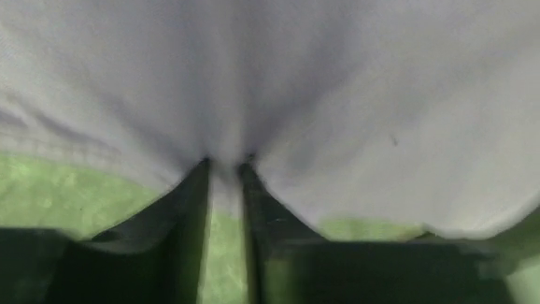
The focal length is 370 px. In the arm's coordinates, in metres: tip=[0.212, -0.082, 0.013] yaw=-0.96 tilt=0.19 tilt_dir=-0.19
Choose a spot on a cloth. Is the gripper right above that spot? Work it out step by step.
Cloth: pixel (349, 40)
Going straight down, the gripper lands at: (224, 160)
Gap right in the image ~ 0.042 m
Gap up in the image ~ 0.055 m
Image right, in the arm's axes = (cos(yaw), sin(yaw)) = (cos(-0.96), sin(-0.96)) = (0.574, -0.819)
Image up, in the arm's axes = (-sin(yaw), cos(yaw)) = (0.819, 0.574)
Move = gap right * image right + gap up * image up = 0.042 * (0.574, -0.819) + 0.055 * (0.819, 0.574) = (0.069, -0.003) m
Goal = tip + move = (0.212, -0.082) + (0.069, -0.003) = (0.281, -0.085) m
Length of the move = sqrt(0.069**2 + (-0.003)**2) = 0.069 m
Lined up (within 0.02 m)? 0.069 >= 0.02, so no
